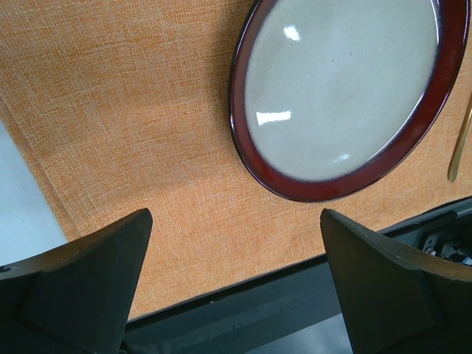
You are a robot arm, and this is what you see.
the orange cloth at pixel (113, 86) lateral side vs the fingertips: Left
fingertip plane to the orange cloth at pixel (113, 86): 7.4 cm
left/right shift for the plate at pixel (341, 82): 8.1 cm to the right
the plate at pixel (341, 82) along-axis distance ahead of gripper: 11.7 cm
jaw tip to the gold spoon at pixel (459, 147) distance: 30.7 cm
